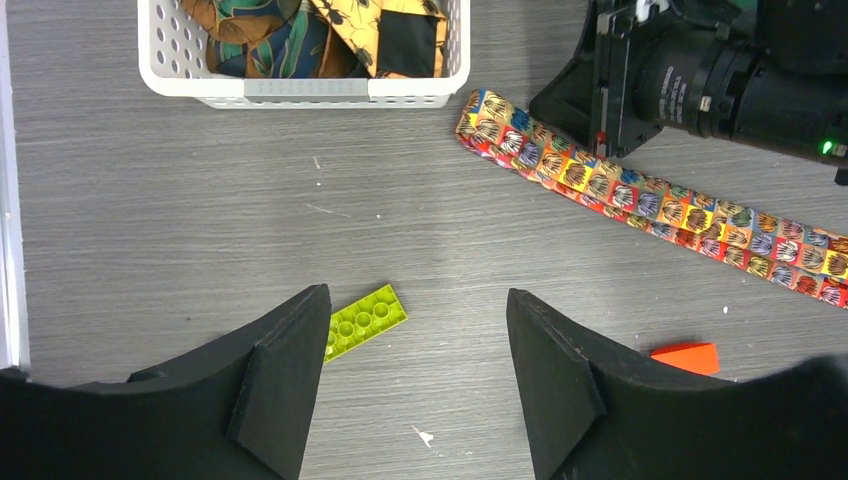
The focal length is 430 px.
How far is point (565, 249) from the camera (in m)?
0.364
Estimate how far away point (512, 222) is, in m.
0.362
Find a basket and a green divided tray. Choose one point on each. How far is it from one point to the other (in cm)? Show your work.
Basket: at (172, 37), depth: about 29.5 cm
Green divided tray: at (375, 314), depth: about 34.7 cm
Gap across the image: about 24.0 cm
Depth gap = 34.7 - 29.5 = 5.2 cm
Total distance = sqrt(gap across the image^2 + depth gap^2) = sqrt(24.0^2 + 5.2^2) = 24.6 cm
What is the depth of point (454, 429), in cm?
36.3
